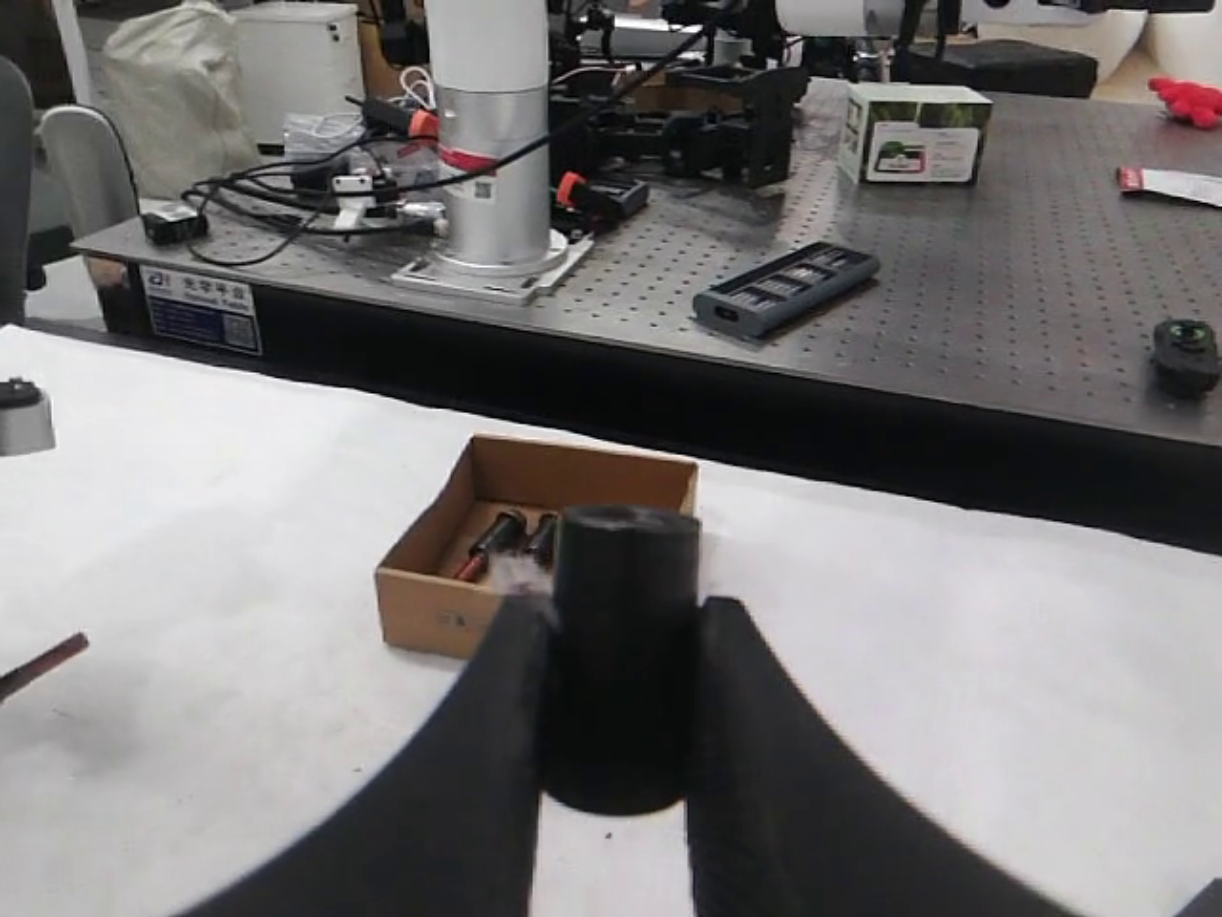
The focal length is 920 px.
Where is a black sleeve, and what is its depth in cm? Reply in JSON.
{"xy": [625, 564], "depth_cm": 10.8}
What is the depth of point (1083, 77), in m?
1.756
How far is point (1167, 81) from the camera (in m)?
1.472
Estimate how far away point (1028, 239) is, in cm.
94.5
